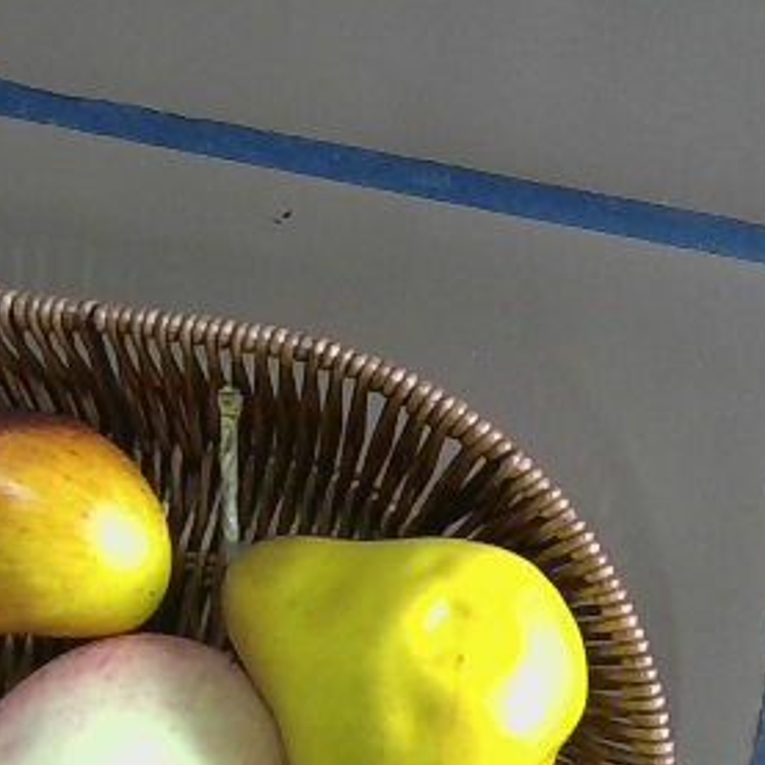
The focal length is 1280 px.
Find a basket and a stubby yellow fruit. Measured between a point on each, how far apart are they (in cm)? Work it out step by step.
Basket: pixel (357, 448), depth: about 33.2 cm
Stubby yellow fruit: pixel (418, 664), depth: about 26.7 cm
Offset across the image: about 4.4 cm
Depth offset = 33.2 - 26.7 = 6.5 cm
Straight-line distance = sqrt(offset across the image^2 + depth offset^2) = sqrt(4.4^2 + 6.5^2) = 7.8 cm
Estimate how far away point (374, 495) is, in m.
0.340
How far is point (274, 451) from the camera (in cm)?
34.1
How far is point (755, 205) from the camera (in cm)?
34.1
